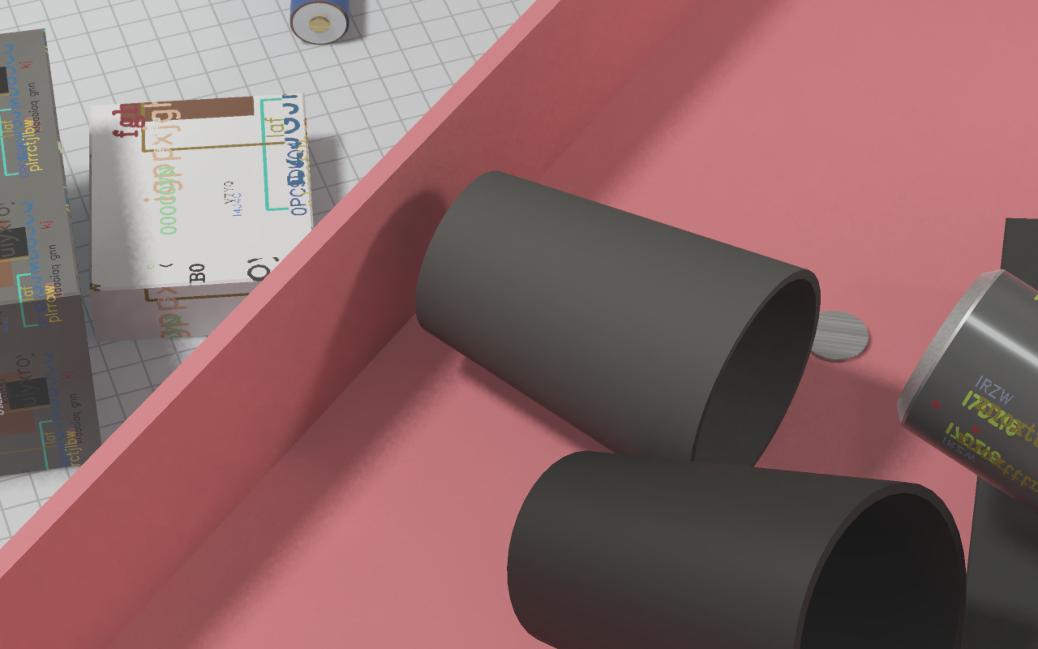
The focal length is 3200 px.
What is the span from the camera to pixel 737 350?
1.009 m

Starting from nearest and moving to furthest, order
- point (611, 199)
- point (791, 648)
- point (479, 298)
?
point (791, 648) → point (479, 298) → point (611, 199)

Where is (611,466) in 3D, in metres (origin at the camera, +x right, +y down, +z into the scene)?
(0.027, 0.041, 0.920)

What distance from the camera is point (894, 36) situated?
44.84 inches

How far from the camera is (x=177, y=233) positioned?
3.408 ft

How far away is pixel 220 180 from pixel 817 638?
0.265 m

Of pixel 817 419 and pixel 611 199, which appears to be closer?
pixel 817 419

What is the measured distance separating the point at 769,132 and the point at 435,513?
204 millimetres

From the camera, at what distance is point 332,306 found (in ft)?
3.247

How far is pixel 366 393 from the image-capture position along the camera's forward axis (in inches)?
40.23

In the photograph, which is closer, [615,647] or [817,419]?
[615,647]

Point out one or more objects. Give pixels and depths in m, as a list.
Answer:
- box [191,208]: 1.047 m
- coin [839,337]: 1.037 m

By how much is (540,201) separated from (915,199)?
16.2cm

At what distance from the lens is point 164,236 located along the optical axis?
3.405ft

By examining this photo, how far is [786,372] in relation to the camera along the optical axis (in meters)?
1.005

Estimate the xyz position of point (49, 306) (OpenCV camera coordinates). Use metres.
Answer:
(-0.139, -0.005, 0.950)

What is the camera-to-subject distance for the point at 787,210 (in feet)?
3.541

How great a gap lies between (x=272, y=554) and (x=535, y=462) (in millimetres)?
89
